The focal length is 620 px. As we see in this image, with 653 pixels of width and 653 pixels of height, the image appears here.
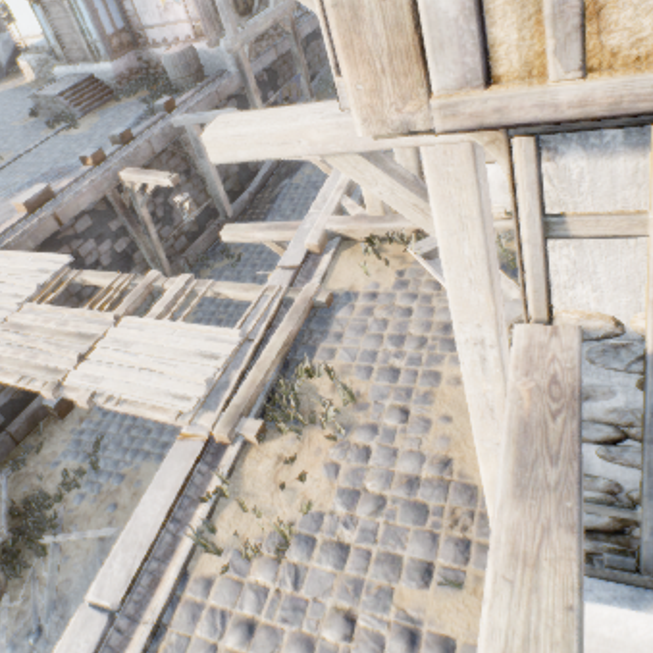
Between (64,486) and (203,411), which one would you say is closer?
(203,411)

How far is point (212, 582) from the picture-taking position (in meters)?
5.59

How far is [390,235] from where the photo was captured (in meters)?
8.49

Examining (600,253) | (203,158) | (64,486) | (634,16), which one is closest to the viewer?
(634,16)

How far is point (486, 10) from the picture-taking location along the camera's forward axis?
176cm

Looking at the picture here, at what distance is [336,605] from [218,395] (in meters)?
2.60

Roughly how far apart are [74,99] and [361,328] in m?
14.4

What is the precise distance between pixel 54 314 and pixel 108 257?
5225 mm

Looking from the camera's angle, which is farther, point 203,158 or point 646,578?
point 203,158

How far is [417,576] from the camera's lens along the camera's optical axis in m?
5.25

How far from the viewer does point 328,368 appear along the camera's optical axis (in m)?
6.83

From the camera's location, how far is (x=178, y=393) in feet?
22.9

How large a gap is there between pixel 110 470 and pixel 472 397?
885 cm

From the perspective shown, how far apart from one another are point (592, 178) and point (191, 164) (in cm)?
1462

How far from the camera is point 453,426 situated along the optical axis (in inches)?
243

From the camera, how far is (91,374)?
24.9 ft

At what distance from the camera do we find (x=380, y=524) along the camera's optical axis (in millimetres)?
5625

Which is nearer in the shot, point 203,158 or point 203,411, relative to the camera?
point 203,411

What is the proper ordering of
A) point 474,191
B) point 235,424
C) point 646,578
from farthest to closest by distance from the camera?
point 235,424 > point 646,578 > point 474,191

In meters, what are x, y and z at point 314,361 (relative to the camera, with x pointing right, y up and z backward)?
(-0.16, -0.36, -7.26)

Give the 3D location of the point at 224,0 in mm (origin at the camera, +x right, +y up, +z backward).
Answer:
(-2725, 8668, -15156)

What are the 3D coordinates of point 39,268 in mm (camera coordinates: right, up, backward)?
(-4882, 991, -10054)

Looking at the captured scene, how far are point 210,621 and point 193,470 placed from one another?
1.45 m
